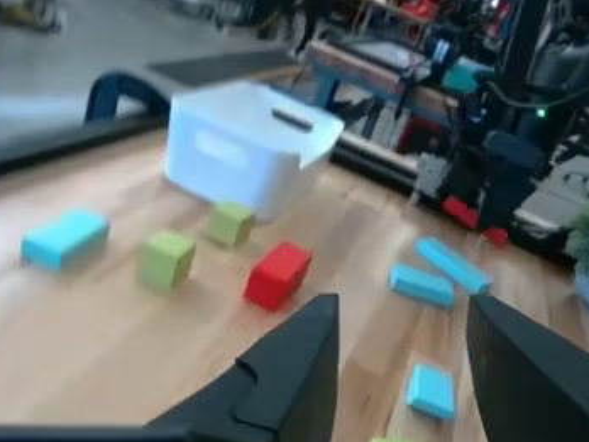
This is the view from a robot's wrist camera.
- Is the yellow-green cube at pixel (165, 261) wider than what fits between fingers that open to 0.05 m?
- No.
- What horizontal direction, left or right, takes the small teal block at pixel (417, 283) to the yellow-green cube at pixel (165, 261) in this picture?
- Left.
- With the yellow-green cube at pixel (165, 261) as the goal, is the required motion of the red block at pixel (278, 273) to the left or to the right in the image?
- Left.
